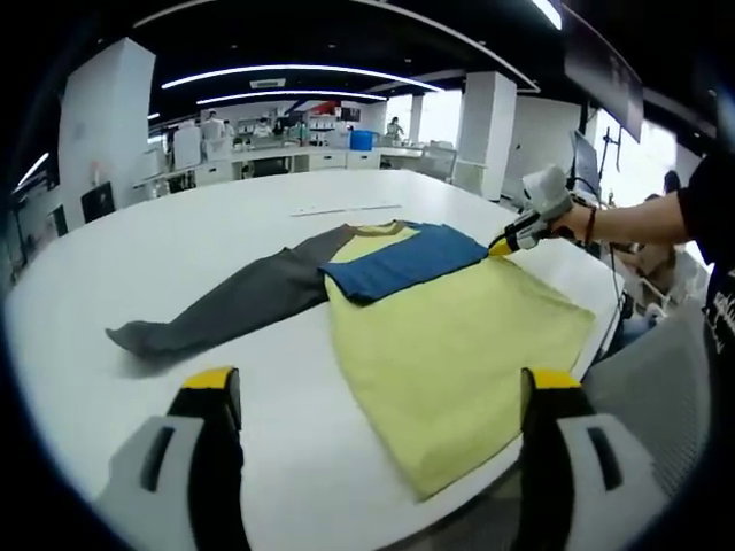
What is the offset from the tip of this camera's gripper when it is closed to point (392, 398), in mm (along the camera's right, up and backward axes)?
(14, -58, -62)

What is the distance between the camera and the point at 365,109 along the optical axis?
6.141 meters

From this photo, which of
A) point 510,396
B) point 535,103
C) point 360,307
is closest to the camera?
point 510,396

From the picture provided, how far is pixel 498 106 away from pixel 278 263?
464.7 centimetres

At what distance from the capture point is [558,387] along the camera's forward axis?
7.6 centimetres

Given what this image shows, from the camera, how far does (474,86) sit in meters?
3.248

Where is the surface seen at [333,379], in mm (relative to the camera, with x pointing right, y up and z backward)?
(-40, -97, -200)

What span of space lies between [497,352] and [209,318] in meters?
0.333

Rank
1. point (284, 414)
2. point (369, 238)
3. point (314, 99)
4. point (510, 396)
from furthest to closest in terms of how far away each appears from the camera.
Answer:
1. point (314, 99)
2. point (369, 238)
3. point (510, 396)
4. point (284, 414)

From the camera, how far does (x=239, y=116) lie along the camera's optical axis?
186.74 inches

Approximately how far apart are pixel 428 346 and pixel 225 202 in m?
0.721

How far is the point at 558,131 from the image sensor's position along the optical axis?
3.128 metres

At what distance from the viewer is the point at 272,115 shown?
5017 mm

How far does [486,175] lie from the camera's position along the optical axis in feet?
12.575

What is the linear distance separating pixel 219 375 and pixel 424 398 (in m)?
0.164

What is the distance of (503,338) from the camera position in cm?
25.4

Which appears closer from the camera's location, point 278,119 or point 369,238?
point 369,238

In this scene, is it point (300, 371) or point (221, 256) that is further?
point (221, 256)

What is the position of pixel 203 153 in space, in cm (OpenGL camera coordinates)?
(-170.4, 115.5, -170.9)

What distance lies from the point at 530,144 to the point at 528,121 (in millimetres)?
527

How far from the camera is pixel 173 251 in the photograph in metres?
0.358

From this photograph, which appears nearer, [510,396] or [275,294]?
[510,396]

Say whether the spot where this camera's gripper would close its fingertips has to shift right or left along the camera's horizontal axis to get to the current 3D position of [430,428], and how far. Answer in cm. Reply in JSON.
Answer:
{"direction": "right", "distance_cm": 4.4}

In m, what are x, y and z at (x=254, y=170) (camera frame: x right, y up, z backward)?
(-1.681, 1.371, -2.789)

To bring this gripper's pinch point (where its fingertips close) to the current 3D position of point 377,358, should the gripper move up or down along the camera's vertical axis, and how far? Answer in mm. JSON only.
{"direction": "down", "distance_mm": 33}

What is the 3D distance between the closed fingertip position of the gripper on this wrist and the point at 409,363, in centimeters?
10.9

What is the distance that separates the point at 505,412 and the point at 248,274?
357 mm
